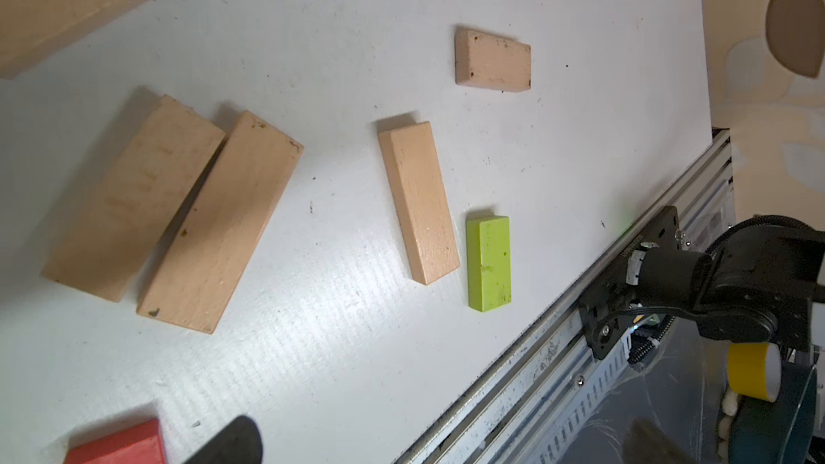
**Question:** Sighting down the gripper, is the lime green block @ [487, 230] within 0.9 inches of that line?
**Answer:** Nope.

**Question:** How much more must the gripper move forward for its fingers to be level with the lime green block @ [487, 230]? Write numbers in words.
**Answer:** Six inches.

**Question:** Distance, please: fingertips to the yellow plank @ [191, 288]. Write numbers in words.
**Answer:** Five inches.

